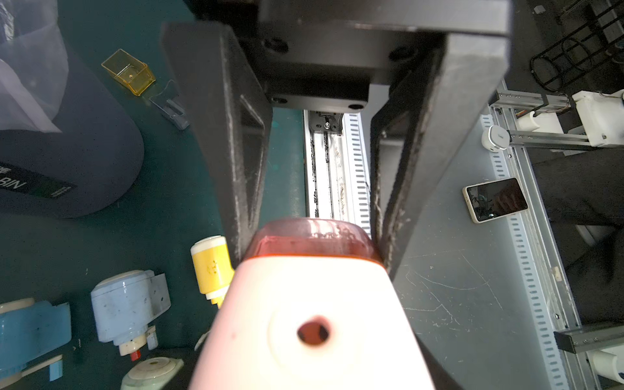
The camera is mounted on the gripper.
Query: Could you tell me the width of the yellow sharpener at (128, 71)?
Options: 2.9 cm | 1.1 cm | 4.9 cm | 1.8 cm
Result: 4.9 cm
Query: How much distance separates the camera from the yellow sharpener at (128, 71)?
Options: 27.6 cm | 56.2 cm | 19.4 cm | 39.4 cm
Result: 39.4 cm
